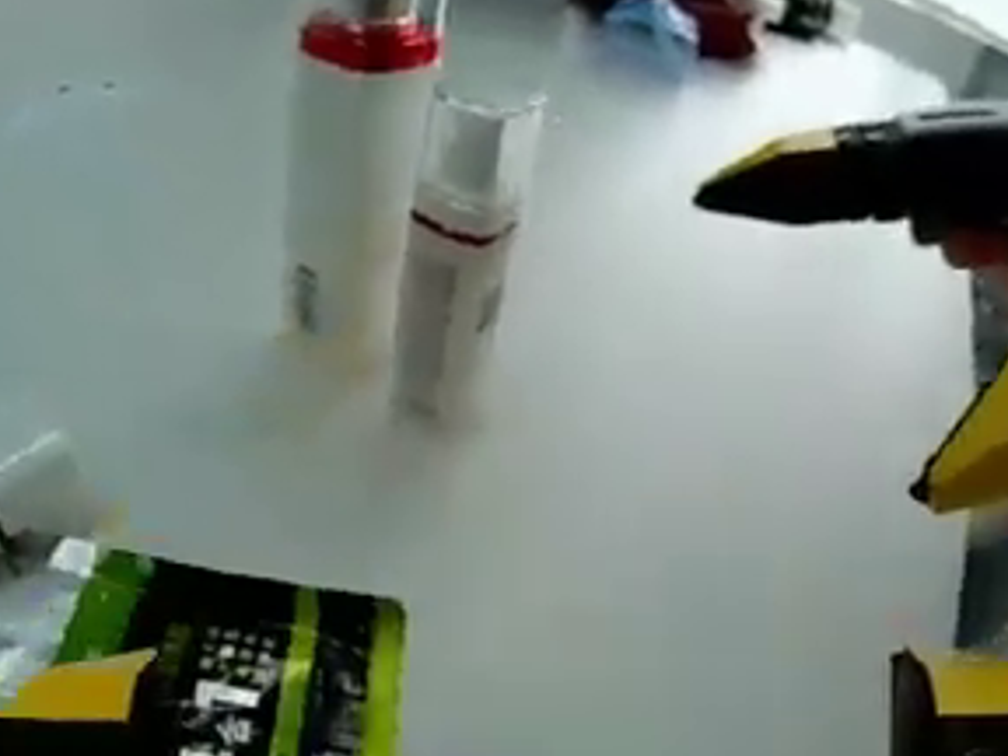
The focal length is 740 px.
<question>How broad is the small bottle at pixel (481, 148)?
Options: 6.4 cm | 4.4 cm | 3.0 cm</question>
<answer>3.0 cm</answer>
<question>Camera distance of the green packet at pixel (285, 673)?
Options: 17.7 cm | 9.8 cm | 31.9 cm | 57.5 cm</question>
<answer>17.7 cm</answer>
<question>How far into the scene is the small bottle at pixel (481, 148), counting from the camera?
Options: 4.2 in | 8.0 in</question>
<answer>8.0 in</answer>
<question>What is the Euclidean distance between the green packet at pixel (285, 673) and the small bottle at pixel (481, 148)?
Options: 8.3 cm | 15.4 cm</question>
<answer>15.4 cm</answer>
